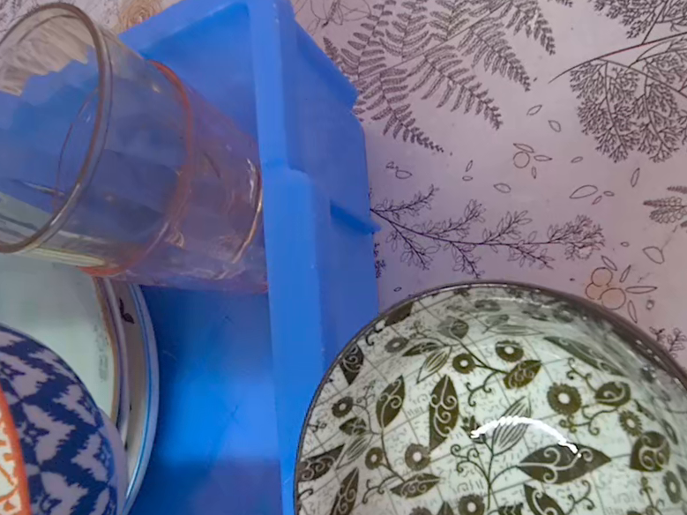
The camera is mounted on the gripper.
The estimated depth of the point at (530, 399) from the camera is 18.6 cm.
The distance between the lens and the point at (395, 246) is 29.6 cm.
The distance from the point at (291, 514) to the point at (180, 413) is 17.0 cm.
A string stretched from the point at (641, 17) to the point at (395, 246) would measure 14.2 cm.
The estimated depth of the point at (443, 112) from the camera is 29.8 cm.
